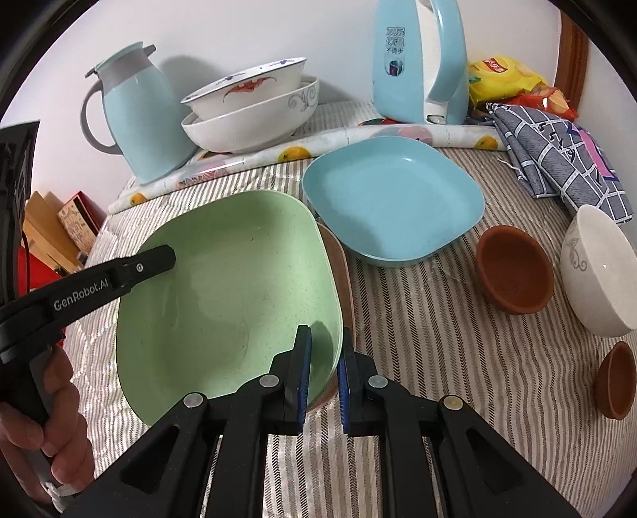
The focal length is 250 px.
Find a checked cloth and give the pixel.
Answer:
(557, 155)

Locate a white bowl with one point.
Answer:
[597,271]

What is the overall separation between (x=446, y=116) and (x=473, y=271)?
0.722ft

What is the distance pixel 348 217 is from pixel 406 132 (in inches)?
5.46

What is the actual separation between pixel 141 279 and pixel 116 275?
34mm

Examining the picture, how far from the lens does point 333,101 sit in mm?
368

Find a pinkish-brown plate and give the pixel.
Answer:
(343, 274)

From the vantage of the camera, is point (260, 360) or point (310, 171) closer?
point (260, 360)

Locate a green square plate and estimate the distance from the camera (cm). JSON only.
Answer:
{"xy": [223, 295], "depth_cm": 15.6}

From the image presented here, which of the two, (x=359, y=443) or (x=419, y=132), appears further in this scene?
(x=419, y=132)

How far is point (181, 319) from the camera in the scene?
151 millimetres

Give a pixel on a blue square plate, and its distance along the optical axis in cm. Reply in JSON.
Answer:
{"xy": [393, 199], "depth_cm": 21.2}

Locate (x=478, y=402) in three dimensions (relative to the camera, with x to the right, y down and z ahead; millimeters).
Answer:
(103, 87, 122)

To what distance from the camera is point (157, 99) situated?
0.758 ft

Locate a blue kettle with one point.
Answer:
[418, 64]

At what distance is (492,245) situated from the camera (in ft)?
0.50

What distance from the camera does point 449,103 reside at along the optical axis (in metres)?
0.23

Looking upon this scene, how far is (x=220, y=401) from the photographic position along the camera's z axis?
0.224 feet

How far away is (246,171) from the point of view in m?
0.27

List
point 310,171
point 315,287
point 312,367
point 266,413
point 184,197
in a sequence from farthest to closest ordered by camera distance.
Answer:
1. point 184,197
2. point 310,171
3. point 315,287
4. point 312,367
5. point 266,413

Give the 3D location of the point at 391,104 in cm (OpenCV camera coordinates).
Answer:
(9.3, -22.7, 26.8)

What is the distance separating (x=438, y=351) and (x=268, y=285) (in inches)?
4.71

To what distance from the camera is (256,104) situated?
20.3 cm
